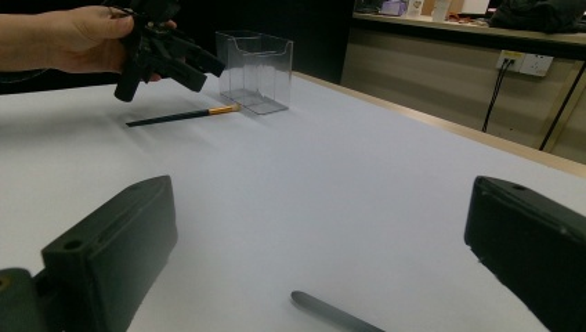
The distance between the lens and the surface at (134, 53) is 0.348 meters.
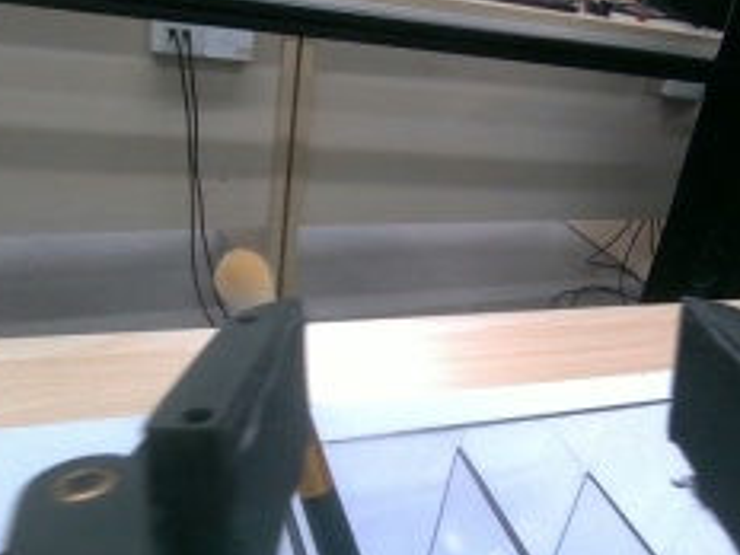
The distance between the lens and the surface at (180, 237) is 1.589 meters.
